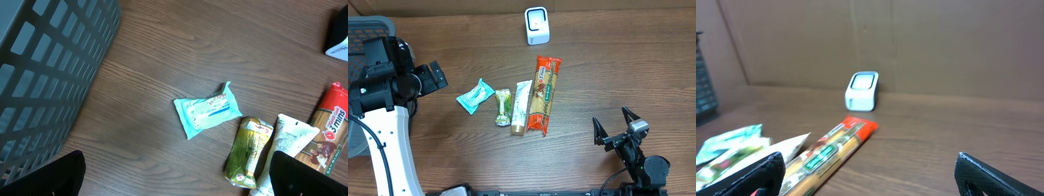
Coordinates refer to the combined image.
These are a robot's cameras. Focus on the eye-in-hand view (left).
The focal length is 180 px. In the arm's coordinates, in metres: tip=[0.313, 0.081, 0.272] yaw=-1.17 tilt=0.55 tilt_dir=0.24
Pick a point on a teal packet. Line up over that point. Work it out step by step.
Teal packet: pixel (207, 109)
Where the gripper would land: (161, 125)
Offset right in the image: about 0.090 m
Offset up in the image: about 0.036 m
Image right, in the arm's axes = (cos(yaw), sin(yaw)) = (cos(-1.17), sin(-1.17)) = (0.390, -0.921)
Image up, in the arm's axes = (-sin(yaw), cos(yaw)) = (0.921, 0.390)
Move = offset right * image right + offset up * image up = 0.090 * (0.390, -0.921) + 0.036 * (0.921, 0.390) = (0.068, -0.069) m
Target = tip + move = (0.313, 0.081) + (0.068, -0.069) = (0.381, 0.012) m
Length of the move = sqrt(0.068^2 + (-0.069)^2) = 0.097 m
Lined up to begin with (within 0.02 m)? 0.097 >= 0.02, so no
